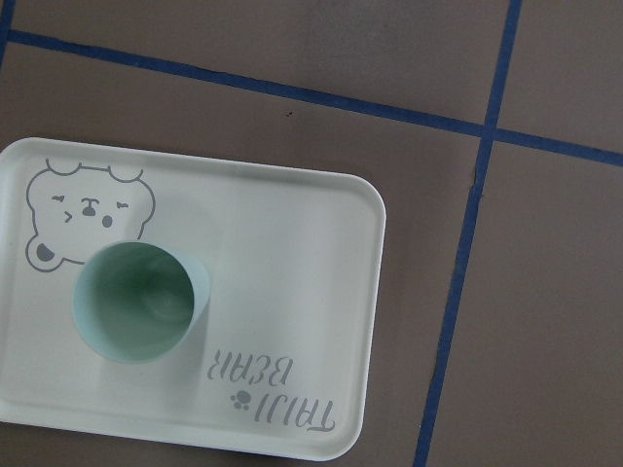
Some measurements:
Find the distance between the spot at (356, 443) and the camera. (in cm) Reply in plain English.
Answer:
As far as I can tell, the spot at (356, 443) is 35.4 centimetres from the camera.
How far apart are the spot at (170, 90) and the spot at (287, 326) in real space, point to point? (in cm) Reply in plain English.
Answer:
A string stretched from the spot at (170, 90) to the spot at (287, 326) would measure 20.9 centimetres.
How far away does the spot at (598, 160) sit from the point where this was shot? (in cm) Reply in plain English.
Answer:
The spot at (598, 160) lies at roughly 35.8 centimetres from the camera.
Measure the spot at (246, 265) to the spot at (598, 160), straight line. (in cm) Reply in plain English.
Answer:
The direct distance between the spot at (246, 265) and the spot at (598, 160) works out to 29.2 centimetres.
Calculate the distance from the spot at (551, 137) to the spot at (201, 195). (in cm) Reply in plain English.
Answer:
Taking depth into account, the spot at (551, 137) and the spot at (201, 195) are 28.2 centimetres apart.
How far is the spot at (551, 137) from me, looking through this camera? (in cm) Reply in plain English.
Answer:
The spot at (551, 137) is at a depth of 35.8 centimetres.
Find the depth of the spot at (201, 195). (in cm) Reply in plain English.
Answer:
The spot at (201, 195) sits 35.6 centimetres from the camera.
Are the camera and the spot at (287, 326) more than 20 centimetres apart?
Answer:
Yes.
